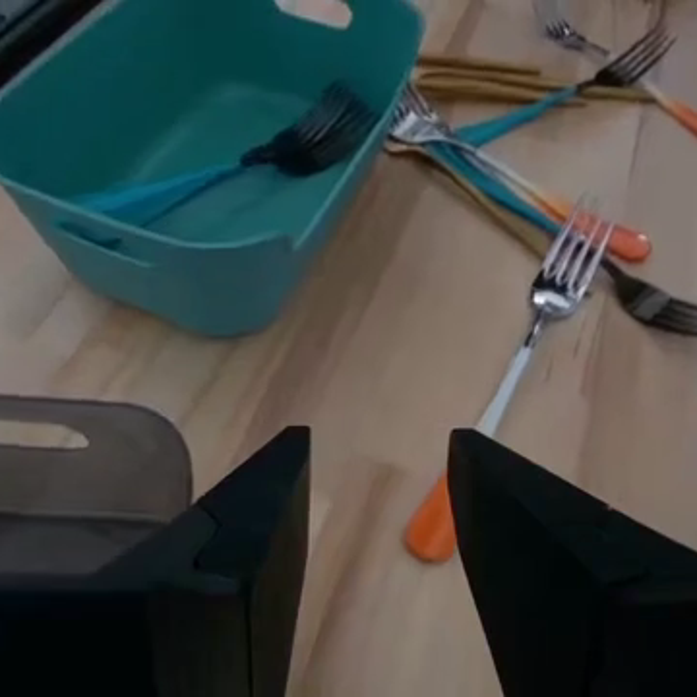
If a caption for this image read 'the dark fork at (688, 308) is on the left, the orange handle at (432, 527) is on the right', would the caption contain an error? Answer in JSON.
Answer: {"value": "yes"}
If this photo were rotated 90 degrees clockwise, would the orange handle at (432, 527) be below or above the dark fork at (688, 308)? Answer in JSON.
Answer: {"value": "above"}
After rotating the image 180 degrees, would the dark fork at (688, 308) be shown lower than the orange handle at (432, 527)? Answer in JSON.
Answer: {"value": "yes"}
